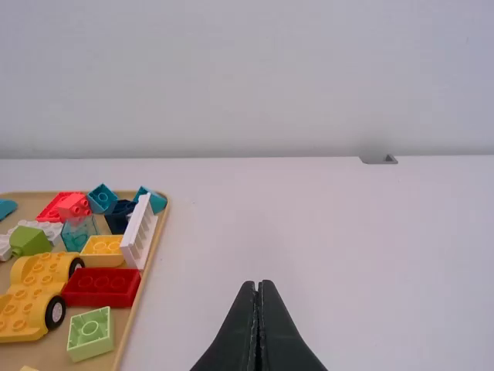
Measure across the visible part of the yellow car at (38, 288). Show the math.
Real size: about 9.4 cm
Edge pixels: (19, 342), (52, 253)
Size in pixels = sqrt((52 - 19)^2 + (342 - 253)^2) = 95 px
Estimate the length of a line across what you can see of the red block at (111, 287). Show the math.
Real size: about 6.8 cm
Edge pixels: (65, 286), (137, 288)
Size in pixels = sqrt((137 - 65)^2 + (288 - 286)^2) = 72 px
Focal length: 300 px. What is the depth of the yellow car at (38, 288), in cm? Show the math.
Depth = focal length * real size / size in pixels = 300 * 9.4 / 95 = 29.7 cm
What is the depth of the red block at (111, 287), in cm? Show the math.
Depth = focal length * real size / size in pixels = 300 * 6.8 / 72 = 28.3 cm
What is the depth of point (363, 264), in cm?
34.5
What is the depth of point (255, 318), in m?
0.073
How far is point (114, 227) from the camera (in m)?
0.375
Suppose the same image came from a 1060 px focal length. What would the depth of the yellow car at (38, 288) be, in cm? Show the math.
Depth = focal length * real size / size in pixels = 1060 * 9.4 / 95 = 104.9 cm
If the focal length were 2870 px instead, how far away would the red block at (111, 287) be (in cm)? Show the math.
Depth = focal length * real size / size in pixels = 2870 * 6.8 / 72 = 271.1 cm
